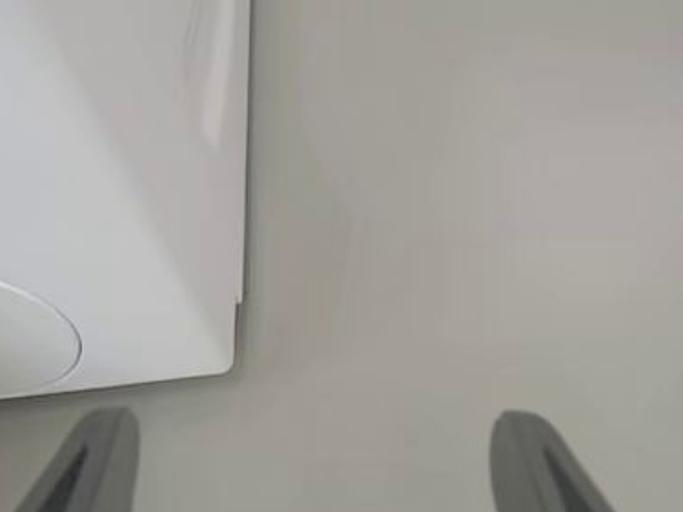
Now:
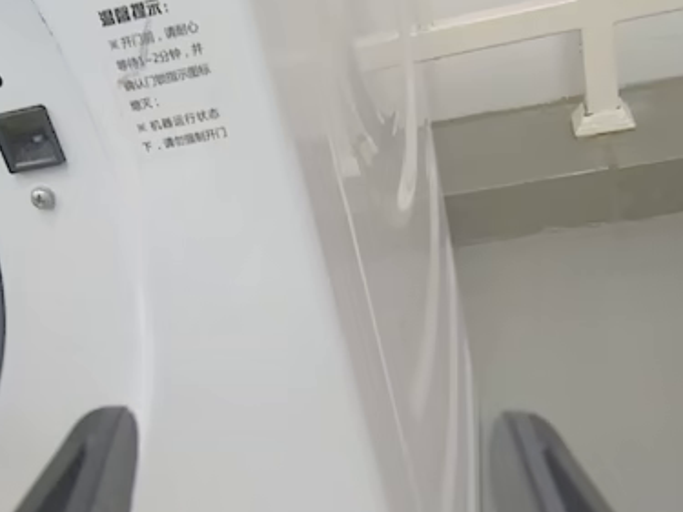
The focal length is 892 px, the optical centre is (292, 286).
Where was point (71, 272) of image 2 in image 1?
out of view
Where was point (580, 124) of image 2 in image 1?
out of view
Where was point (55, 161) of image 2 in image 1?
out of view
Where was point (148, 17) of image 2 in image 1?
out of view
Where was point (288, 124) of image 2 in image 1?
out of view
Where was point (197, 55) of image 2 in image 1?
out of view
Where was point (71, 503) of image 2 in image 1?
on the gripper
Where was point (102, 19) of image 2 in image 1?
out of view
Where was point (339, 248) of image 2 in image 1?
out of view
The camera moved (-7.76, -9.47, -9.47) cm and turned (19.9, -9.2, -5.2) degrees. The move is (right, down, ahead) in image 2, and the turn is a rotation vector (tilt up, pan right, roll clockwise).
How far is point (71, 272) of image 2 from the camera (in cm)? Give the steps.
Same point in image 1: out of view, so can't triangulate
Estimated depth: about 33.9 cm
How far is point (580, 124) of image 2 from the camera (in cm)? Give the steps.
Same point in image 1: out of view, so can't triangulate
Estimated depth: about 102.4 cm
